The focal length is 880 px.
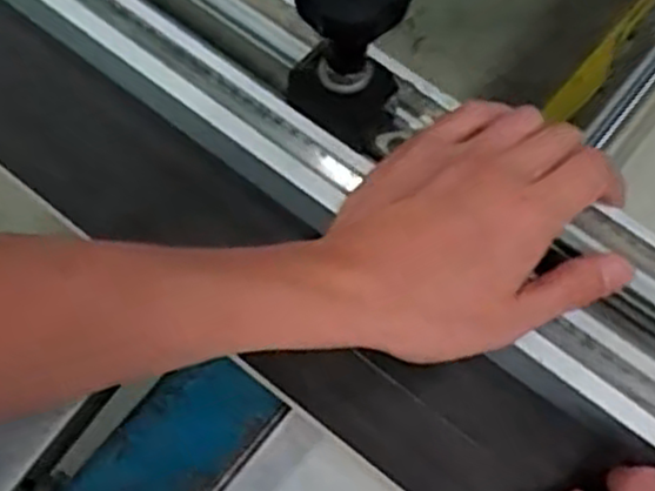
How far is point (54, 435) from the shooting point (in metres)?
0.465

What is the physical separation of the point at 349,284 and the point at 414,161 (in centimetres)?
7.7

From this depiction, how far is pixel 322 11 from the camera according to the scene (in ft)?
1.210

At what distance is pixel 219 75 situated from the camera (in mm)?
474

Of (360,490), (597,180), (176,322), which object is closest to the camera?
(176,322)

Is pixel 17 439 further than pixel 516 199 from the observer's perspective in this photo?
Yes

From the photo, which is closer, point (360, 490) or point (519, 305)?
point (519, 305)

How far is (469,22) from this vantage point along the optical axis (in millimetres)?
1763

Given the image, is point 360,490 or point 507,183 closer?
point 507,183

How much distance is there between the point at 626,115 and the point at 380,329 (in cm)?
36.8

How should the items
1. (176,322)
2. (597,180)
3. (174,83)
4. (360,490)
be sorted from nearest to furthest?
(176,322) → (597,180) → (360,490) → (174,83)

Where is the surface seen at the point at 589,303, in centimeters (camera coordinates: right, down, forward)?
(12.2, 2.7, 41.1)

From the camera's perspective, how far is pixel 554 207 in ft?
1.299

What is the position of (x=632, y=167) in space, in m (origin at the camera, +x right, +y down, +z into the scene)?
(0.226, -0.058, 0.661)

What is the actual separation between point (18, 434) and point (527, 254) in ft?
0.907

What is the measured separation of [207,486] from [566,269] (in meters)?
0.213

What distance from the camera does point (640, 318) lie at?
0.412 meters

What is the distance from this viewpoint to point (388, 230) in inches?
15.39

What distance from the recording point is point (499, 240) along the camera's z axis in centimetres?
38.3

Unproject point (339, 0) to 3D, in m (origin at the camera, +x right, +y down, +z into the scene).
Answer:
(0.005, -0.101, 0.369)

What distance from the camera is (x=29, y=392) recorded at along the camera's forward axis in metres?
0.356

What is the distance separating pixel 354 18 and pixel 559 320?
0.167 m

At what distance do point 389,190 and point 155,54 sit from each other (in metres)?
0.170
